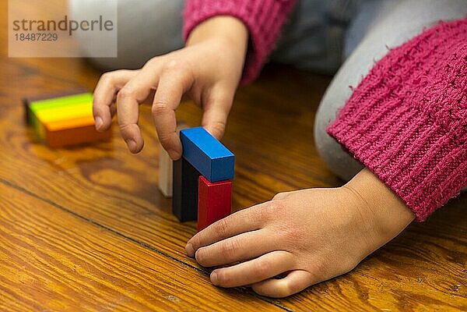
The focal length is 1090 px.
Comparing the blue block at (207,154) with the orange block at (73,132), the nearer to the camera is the blue block.
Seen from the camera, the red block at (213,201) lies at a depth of 65.6 centimeters.
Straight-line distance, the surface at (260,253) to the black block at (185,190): 8.7 centimeters.
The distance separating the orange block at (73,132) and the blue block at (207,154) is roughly 19.0 centimeters.
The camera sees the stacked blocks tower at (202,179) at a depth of 65.4 centimeters.
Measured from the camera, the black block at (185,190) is 69.8 centimeters away.
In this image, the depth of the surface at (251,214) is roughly 64.4 centimeters.
